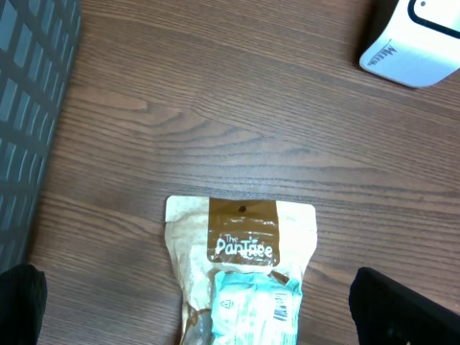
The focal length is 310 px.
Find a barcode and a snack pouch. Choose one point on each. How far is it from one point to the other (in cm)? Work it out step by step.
Barcode: pixel (281, 311), depth ≈ 26.9 cm
Snack pouch: pixel (241, 243), depth ≈ 29.6 cm
Offset in the image plane ≈ 6.2 cm
Depth offset = 29.6 − 26.9 = 2.7 cm
Distance = √(offset in the image plane² + depth offset²) = √(6.2² + 2.7²) = 6.8 cm
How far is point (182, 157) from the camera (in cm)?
33.8
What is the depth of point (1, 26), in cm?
17.0
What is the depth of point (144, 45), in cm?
35.0
